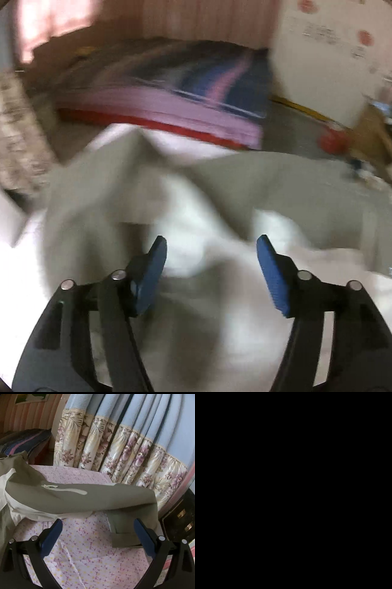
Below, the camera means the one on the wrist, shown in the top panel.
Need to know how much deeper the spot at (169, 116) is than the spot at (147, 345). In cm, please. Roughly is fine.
98 cm
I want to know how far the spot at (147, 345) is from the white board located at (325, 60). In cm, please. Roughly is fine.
254 cm
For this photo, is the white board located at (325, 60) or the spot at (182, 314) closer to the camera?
The spot at (182, 314)
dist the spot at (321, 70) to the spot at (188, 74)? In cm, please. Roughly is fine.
170 cm
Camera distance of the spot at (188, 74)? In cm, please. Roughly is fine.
99 cm
